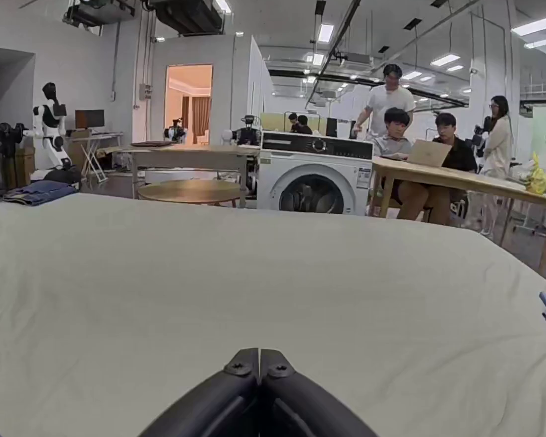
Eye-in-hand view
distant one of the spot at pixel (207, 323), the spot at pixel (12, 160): The spot at pixel (12, 160).
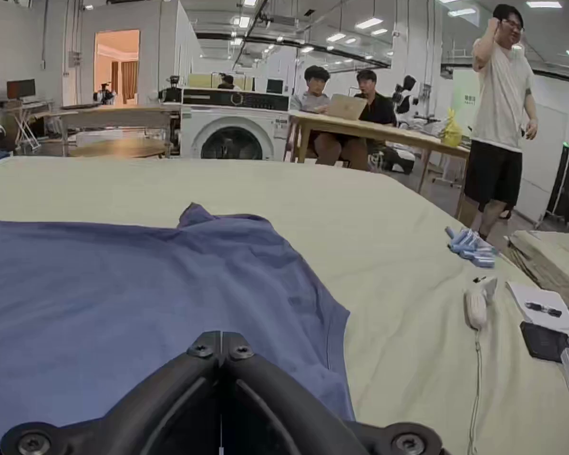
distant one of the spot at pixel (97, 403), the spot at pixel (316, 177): The spot at pixel (316, 177).
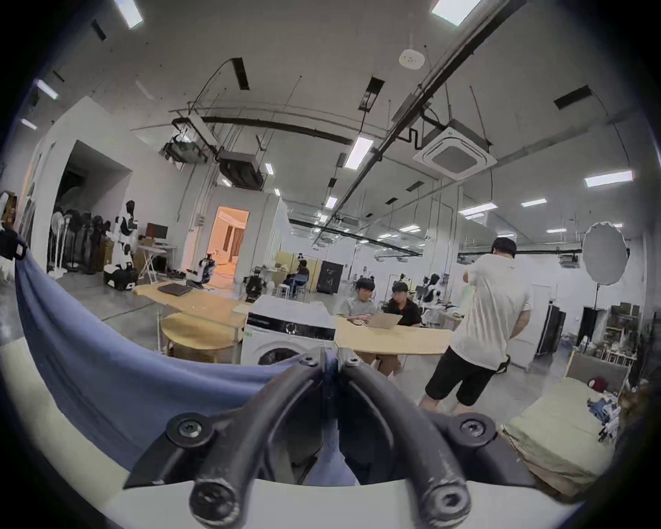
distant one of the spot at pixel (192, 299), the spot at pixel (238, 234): The spot at pixel (238, 234).
